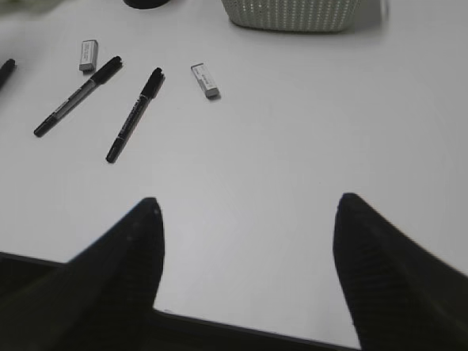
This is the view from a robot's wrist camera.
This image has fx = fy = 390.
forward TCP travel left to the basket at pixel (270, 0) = 413 millimetres.
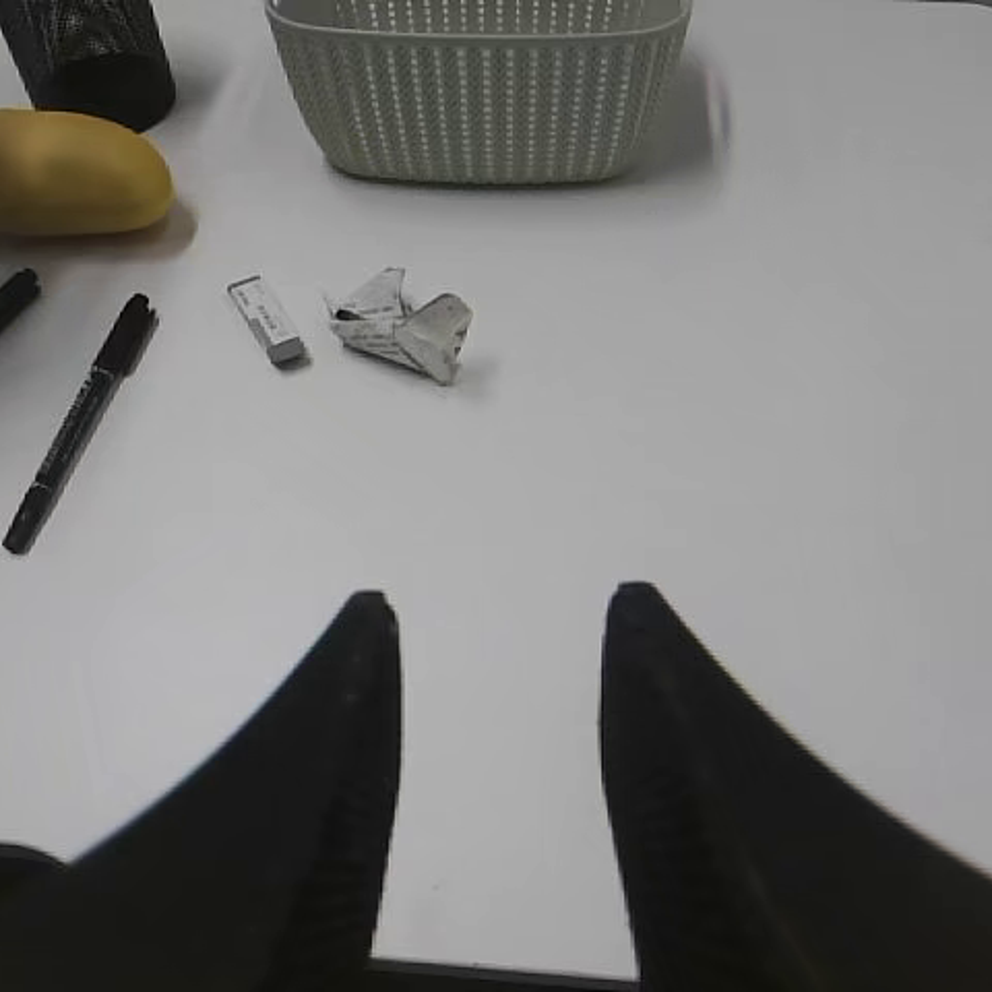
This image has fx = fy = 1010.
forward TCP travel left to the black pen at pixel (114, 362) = 330 millimetres.
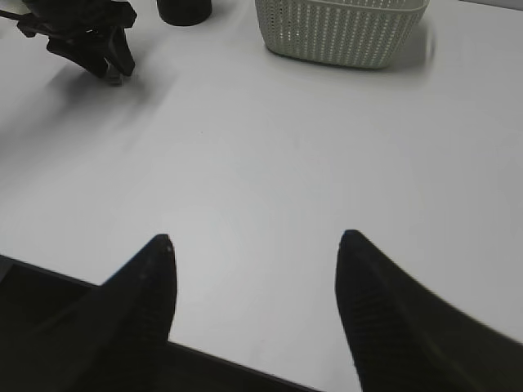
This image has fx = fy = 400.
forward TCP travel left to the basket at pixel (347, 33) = 393 millimetres.
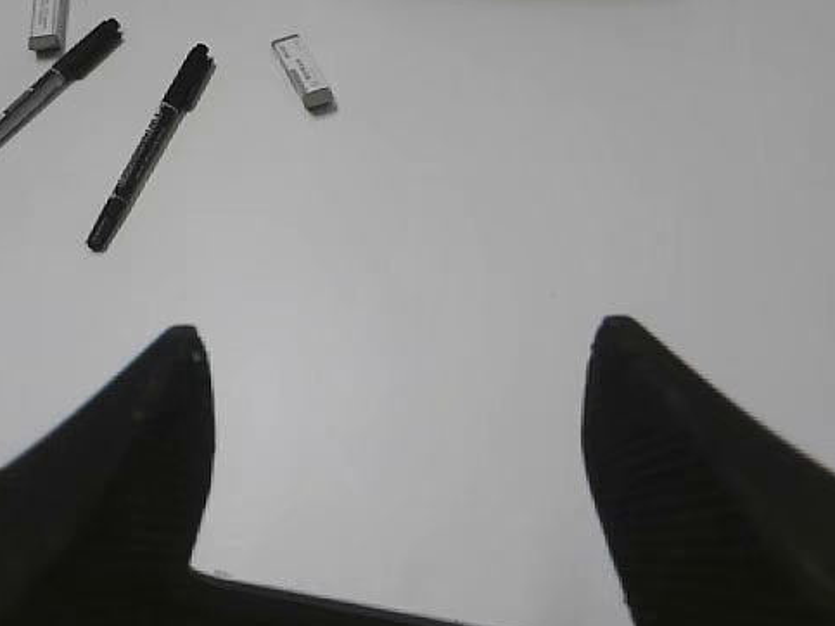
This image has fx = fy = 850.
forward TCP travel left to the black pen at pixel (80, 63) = 370 millimetres.
